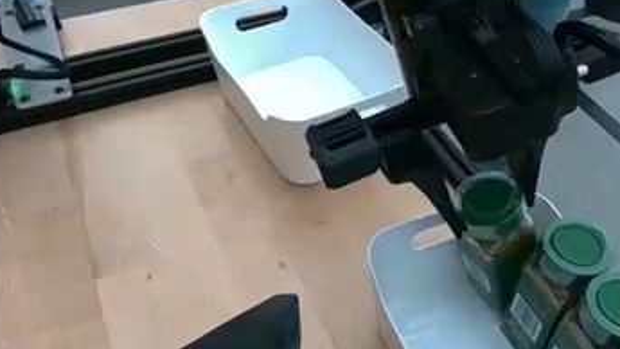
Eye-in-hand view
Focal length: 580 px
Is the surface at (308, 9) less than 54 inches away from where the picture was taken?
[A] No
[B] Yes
B
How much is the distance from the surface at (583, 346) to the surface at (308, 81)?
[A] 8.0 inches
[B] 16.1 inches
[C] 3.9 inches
B
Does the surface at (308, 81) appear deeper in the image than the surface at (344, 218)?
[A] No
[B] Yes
B
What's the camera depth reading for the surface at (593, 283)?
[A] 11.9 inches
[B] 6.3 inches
A
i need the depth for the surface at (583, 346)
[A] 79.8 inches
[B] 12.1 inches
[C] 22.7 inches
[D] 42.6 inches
B
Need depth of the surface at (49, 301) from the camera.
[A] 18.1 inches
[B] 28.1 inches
A
